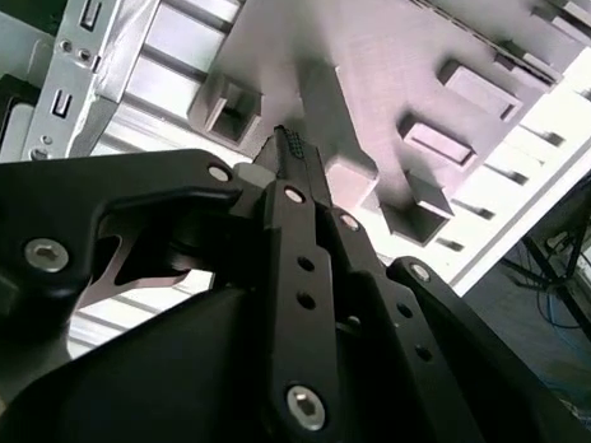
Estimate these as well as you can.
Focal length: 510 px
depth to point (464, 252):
47 centimeters.
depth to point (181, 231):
11 centimeters.
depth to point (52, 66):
17 centimeters.
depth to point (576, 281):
137 centimeters.
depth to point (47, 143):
19 centimeters.
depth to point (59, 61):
17 centimeters.
